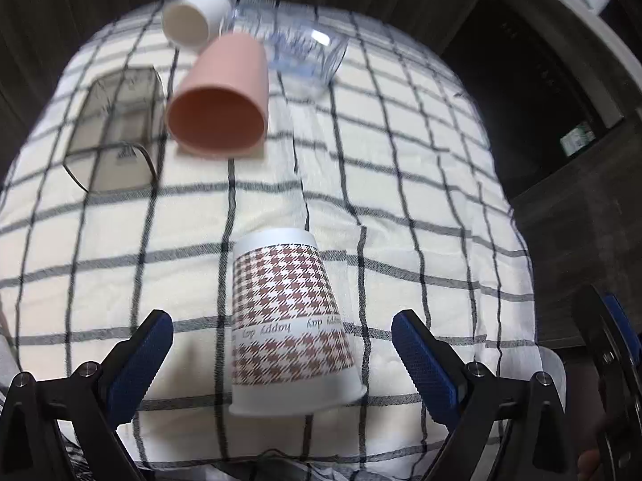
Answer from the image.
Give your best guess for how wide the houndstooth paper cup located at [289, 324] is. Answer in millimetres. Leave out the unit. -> 56
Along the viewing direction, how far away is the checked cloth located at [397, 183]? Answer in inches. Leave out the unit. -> 9.2
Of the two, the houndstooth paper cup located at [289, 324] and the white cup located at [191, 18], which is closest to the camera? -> houndstooth paper cup
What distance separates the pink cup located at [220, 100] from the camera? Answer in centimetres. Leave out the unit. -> 19.5
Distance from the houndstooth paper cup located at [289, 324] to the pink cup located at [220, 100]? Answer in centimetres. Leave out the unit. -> 17.4
